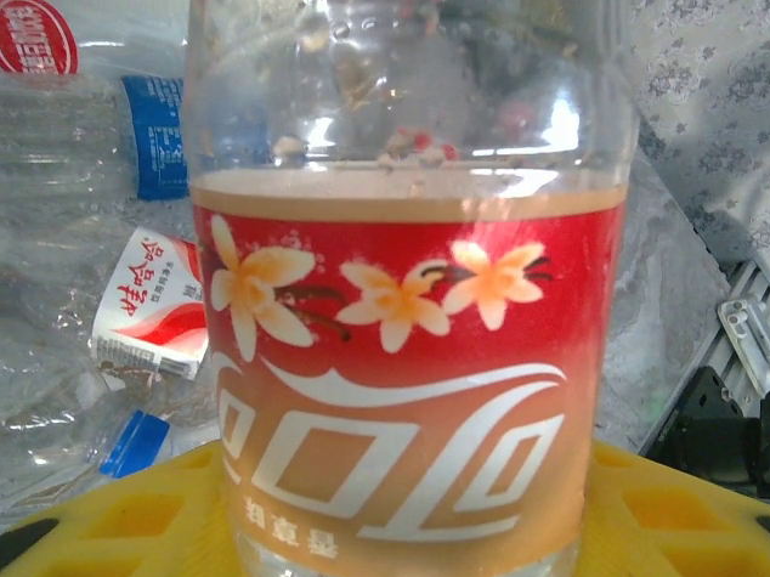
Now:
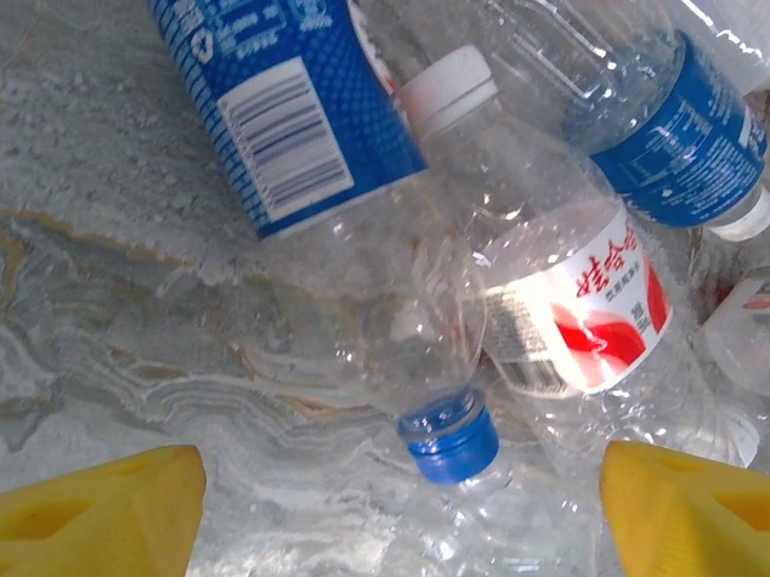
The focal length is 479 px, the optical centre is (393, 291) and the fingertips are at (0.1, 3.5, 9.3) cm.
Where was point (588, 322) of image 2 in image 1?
[152, 324]
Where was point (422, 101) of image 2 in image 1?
out of view
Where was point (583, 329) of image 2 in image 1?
[154, 330]
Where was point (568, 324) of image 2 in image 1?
[143, 333]
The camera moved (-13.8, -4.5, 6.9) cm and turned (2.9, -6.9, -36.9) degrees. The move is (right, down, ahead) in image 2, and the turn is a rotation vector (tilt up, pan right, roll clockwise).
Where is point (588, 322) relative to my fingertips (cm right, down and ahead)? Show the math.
In image 1: (152, 324)
Lens distortion: small
Corrected for the turn = (152, 324) rotated by (-2.9, 6.9, 36.9) degrees = (237, 218)
Shift in x = 237 - 588 = -351 px
Pixels from centre = 237 - 393 = -156 px
Depth = (focal length * move right - pixels from centre * move ahead) / shift = (479 * (-13.8) - (-156) * 6.9) / (-351) = (-6610.2 - (-1076.4)) / (-351) = -5533.8 / (-351) = 15.8 cm
Right of the camera = (x - centre x) * depth / focal length = (588 - 393) * 15.8 / 479 = 6.4 cm
Down from the camera = (y - centre y) * depth / focal length = (322 - 291) * 15.8 / 479 = 1.0 cm
Offset = (right, down, depth) - fingertips = (6.4, 1.0, 15.8) - (0.1, 3.5, 9.3) = (6.3, -2.5, 6.5) cm
If I closed now, would that point be between the fingertips? no
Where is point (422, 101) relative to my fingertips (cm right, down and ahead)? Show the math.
In image 1: out of view, so can't triangulate
Depth ~ 15.2 cm
Right of the camera = (x - centre x) * depth / focal length = (422 - 393) * 15.2 / 479 = 0.9 cm
Down from the camera = (y - centre y) * depth / focal length = (101 - 291) * 15.2 / 479 = -6.0 cm
Offset = (right, down, depth) - fingertips = (0.9, -6.0, 15.2) - (0.1, 3.5, 9.3) = (0.8, -9.5, 5.9) cm
If I closed now, would that point be between the fingertips? no
